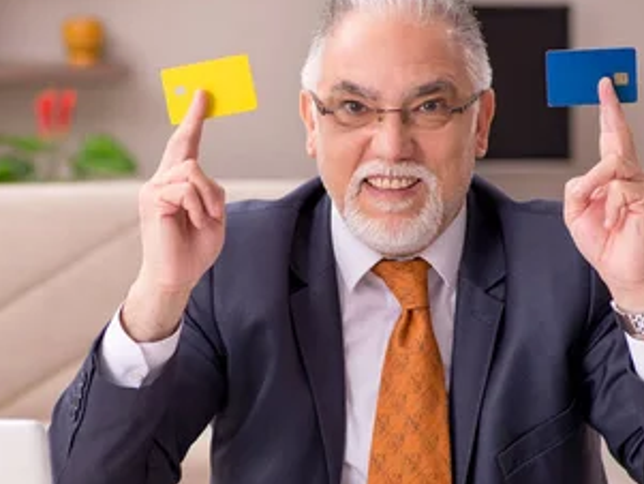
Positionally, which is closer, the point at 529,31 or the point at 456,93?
the point at 456,93

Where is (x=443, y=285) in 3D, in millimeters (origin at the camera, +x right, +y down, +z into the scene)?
(139, 50, 1998)

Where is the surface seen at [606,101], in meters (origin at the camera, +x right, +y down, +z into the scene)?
(0.28, -0.14, 1.76)

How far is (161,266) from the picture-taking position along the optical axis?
68.9 inches

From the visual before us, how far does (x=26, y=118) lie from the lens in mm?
5625

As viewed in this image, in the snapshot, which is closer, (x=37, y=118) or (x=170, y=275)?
(x=170, y=275)

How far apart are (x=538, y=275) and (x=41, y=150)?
3262 millimetres

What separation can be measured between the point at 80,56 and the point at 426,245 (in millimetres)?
3622

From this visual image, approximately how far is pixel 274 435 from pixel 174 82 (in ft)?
1.41

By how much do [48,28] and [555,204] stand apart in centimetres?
374

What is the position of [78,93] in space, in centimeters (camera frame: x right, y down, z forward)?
(-79, -48, 560)

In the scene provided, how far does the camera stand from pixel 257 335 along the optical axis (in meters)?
1.96

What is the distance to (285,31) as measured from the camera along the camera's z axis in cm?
565

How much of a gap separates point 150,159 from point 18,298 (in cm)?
245

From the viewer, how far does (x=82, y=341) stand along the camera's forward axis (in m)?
3.25

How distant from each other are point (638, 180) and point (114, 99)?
4.02 meters

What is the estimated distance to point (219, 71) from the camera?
5.76 feet

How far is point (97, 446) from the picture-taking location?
5.92 feet

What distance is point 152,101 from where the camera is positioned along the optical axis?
18.4 ft

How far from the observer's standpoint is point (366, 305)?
6.55 feet

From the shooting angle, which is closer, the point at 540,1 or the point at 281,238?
the point at 281,238
